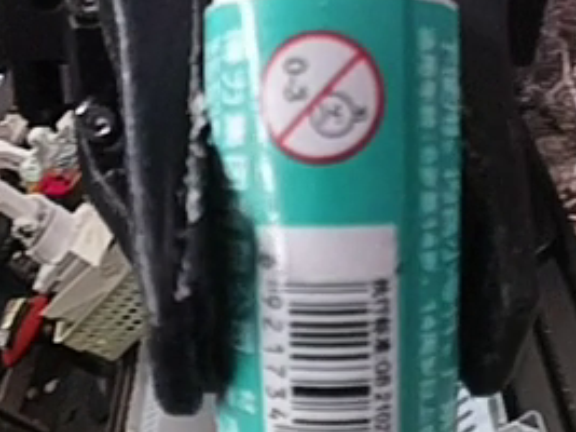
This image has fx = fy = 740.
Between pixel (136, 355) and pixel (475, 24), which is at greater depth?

pixel (136, 355)

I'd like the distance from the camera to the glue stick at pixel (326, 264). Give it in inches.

2.3 inches

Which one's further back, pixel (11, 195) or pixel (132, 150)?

pixel (11, 195)

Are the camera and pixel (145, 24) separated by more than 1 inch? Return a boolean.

true

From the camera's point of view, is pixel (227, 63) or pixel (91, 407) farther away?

pixel (91, 407)

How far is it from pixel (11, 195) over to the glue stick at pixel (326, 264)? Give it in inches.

50.7 inches

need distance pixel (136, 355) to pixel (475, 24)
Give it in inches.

33.3 inches

